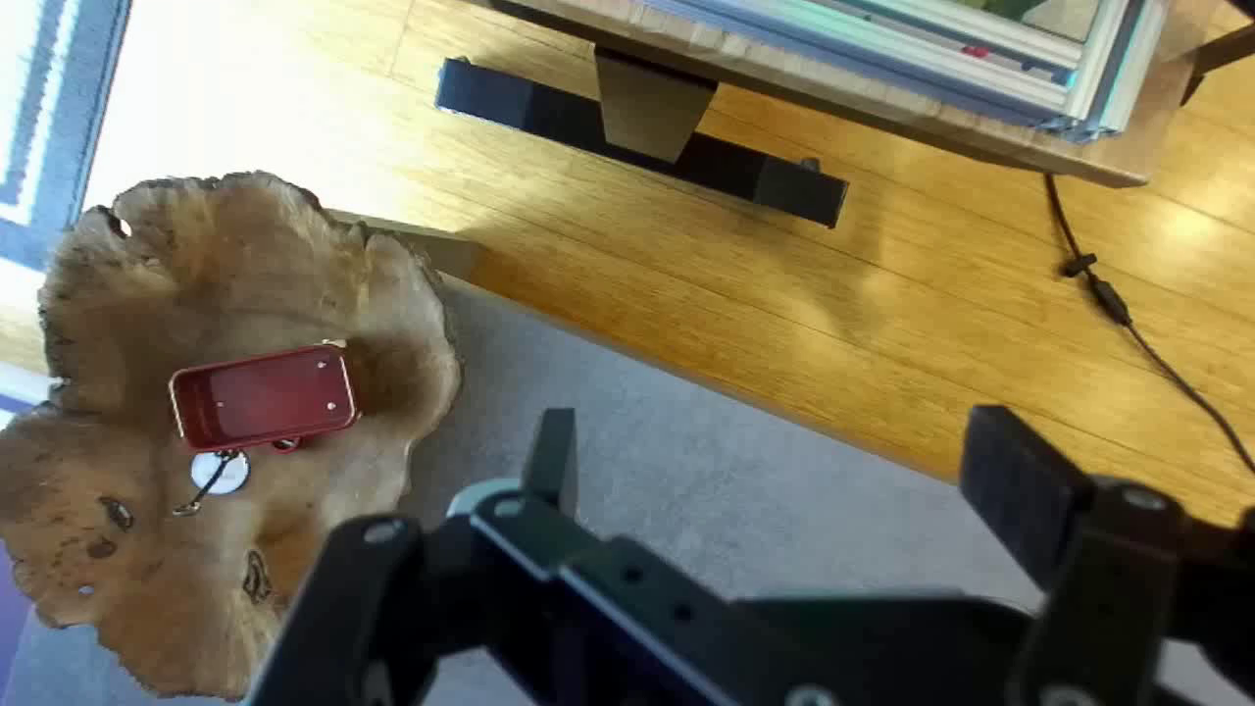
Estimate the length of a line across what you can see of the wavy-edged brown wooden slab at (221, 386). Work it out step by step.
Physical span ≈ 25.6 cm
Edges: (88, 626), (322, 206)
Span in pixels = √((322 − 88)² + (626 − 206)²) = 481 px
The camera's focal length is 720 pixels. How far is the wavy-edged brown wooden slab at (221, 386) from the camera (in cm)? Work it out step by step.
Depth = focal length × physical span ÷ span in pixels = 720 × 25.6 ÷ 481 = 38.3 cm
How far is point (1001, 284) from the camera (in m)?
1.20
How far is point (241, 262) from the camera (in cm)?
37.8
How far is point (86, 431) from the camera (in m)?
0.38
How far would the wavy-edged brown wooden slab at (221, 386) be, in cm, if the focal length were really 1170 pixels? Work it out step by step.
Depth = focal length × physical span ÷ span in pixels = 1170 × 25.6 ÷ 481 = 62.3 cm
